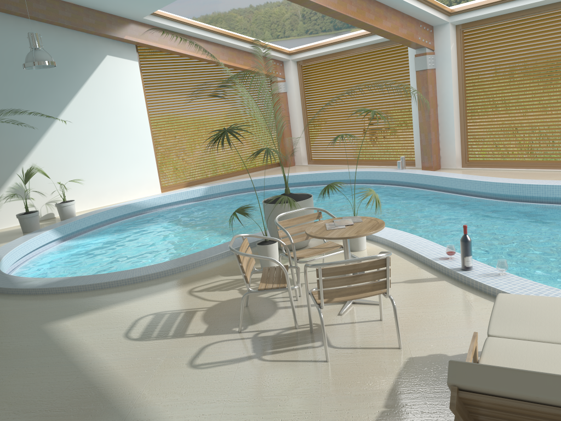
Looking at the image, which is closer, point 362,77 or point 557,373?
point 557,373

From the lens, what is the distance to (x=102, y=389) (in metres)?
3.48

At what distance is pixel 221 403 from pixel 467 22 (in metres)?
9.48

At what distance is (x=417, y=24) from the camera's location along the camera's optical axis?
9939 millimetres

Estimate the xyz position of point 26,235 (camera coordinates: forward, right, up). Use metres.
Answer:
(8.91, -4.67, -0.46)

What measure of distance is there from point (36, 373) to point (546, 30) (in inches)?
387

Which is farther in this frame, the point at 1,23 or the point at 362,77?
the point at 362,77

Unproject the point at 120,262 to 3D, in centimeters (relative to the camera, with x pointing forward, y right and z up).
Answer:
(762, -250, -81)

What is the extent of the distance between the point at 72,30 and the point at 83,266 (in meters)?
5.94

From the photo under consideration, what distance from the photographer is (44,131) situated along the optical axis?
10.6 metres

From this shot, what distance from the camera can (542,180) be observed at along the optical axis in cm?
810

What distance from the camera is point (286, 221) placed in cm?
500

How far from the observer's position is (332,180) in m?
12.0

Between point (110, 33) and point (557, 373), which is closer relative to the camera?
point (557, 373)

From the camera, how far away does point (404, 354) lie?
11.3 feet

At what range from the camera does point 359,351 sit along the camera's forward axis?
3.56 meters

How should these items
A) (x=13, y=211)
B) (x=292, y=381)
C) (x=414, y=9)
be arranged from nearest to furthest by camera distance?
1. (x=292, y=381)
2. (x=414, y=9)
3. (x=13, y=211)

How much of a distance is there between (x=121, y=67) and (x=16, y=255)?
213 inches

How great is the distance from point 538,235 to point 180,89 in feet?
31.6

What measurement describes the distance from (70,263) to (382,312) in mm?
5774

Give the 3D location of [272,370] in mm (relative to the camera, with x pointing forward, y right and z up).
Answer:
(3448, -56, -1137)

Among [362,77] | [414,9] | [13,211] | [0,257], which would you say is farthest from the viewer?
[362,77]

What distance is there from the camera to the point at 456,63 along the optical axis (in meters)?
10.3
